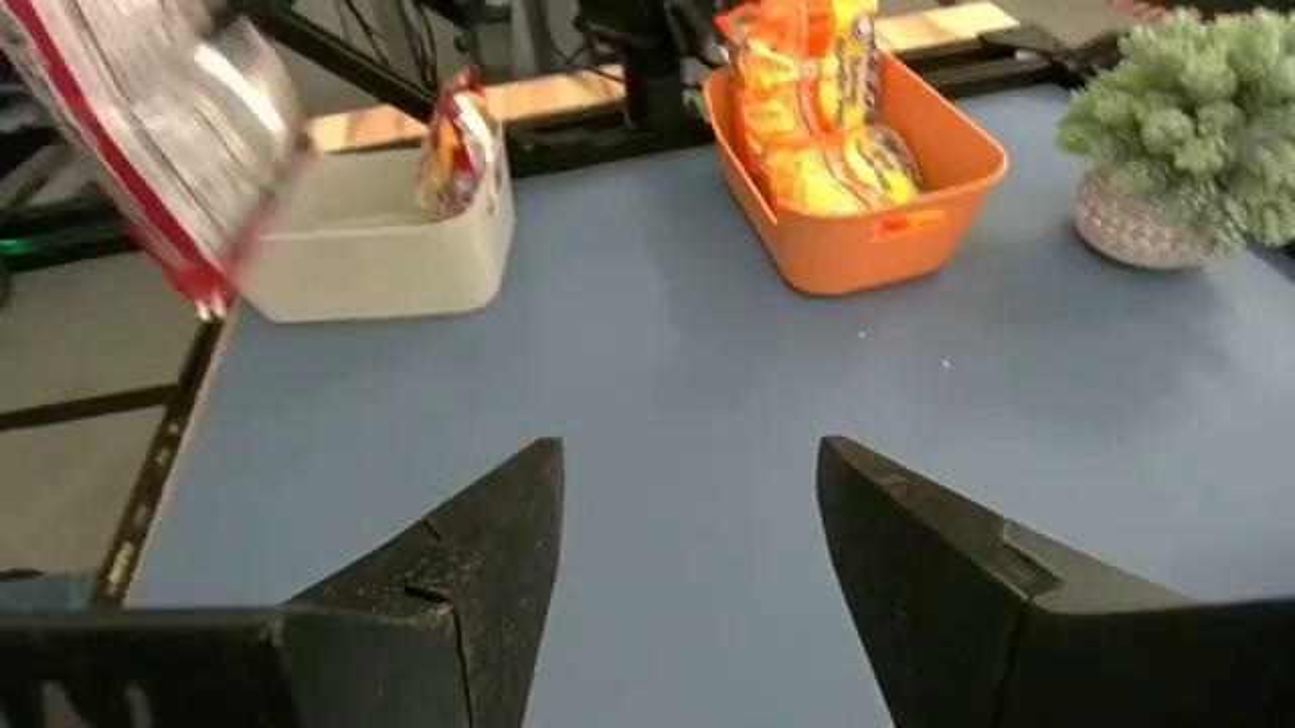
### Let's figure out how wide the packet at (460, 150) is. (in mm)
~51 mm

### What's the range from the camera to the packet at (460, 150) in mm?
~411 mm

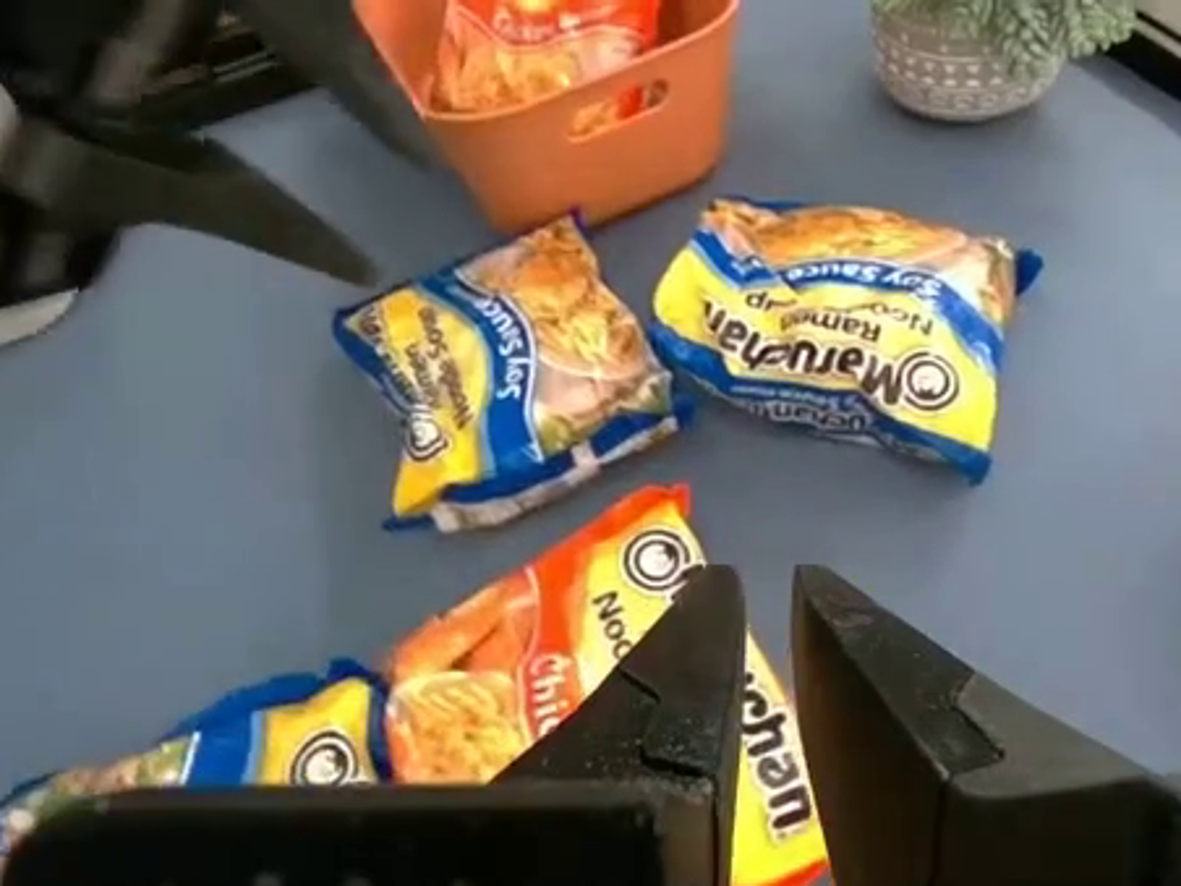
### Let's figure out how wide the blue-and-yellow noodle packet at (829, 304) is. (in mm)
~119 mm

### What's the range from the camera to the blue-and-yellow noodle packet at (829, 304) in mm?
~294 mm

